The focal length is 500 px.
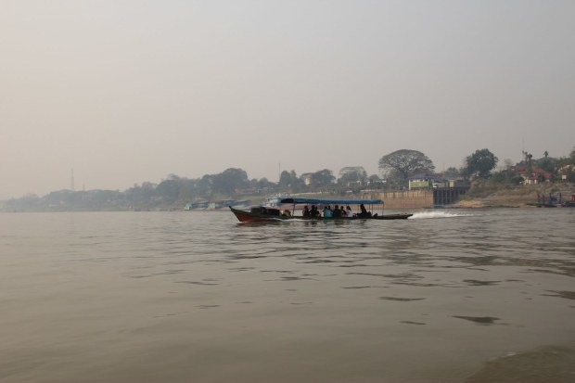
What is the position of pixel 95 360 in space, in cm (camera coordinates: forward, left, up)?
(577, 222, -196)

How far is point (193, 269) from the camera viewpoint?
14.3 metres

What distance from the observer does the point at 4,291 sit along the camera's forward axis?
438 inches

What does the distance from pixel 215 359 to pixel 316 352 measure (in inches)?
46.6

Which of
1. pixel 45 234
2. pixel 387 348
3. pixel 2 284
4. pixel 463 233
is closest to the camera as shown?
pixel 387 348

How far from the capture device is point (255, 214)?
3850 cm

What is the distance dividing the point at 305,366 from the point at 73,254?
17268 mm

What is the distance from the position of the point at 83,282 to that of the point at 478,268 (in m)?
10.2

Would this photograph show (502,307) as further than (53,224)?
No

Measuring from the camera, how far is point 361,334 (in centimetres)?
671

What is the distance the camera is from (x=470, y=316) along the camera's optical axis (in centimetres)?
759

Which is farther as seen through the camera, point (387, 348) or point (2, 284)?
point (2, 284)

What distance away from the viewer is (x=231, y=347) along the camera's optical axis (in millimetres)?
6238

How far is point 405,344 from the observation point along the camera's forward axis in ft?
20.2

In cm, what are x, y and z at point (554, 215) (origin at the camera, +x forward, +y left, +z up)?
(6112, -3273, -296)

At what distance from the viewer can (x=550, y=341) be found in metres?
6.16

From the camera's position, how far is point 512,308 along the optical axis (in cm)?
816

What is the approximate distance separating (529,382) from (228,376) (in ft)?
9.74

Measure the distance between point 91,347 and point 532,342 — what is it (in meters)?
5.51

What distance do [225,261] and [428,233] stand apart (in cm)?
1642

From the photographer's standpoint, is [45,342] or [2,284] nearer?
[45,342]

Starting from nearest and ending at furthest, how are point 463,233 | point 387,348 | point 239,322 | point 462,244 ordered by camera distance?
point 387,348 → point 239,322 → point 462,244 → point 463,233

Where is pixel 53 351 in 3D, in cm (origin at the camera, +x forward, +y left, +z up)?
(614, 289, -198)
